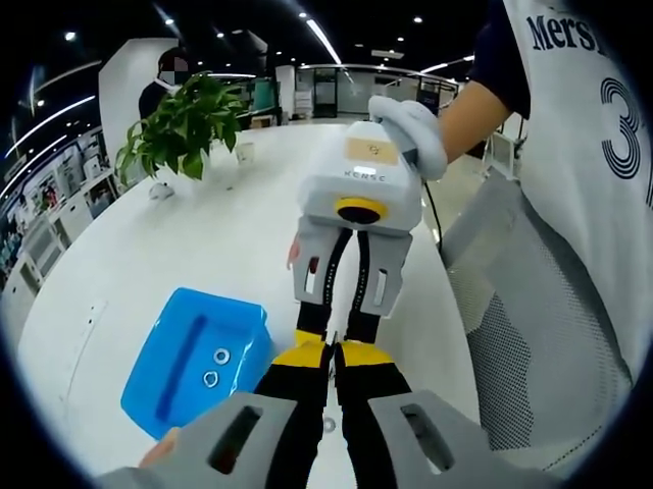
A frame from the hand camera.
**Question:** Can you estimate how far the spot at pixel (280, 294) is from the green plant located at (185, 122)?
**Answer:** around 418 mm

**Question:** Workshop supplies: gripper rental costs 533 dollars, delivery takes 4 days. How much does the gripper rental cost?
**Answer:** The gripper rental costs 533 dollars.

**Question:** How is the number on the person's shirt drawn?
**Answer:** The number 3 is made of several dark parallel lines.

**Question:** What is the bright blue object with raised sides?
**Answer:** A shallow plastic tray

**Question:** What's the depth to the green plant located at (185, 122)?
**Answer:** around 332 mm

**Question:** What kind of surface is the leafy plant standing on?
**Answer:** A white tabletop

